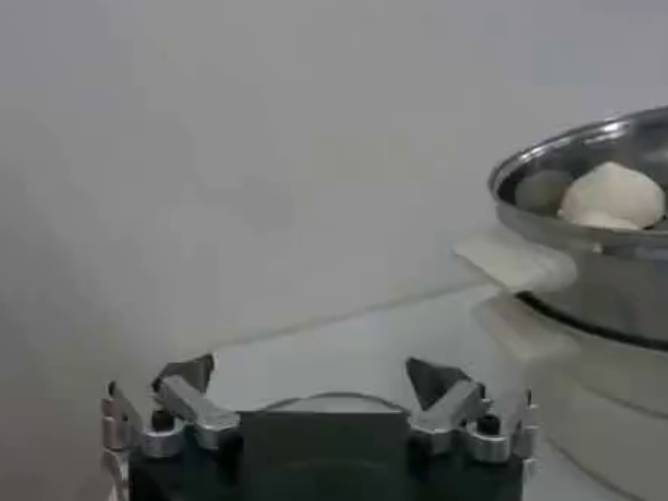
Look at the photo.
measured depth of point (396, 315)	698mm
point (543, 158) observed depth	473mm
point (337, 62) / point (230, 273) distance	317mm
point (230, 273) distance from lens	699mm
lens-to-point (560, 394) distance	398mm
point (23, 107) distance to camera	601mm
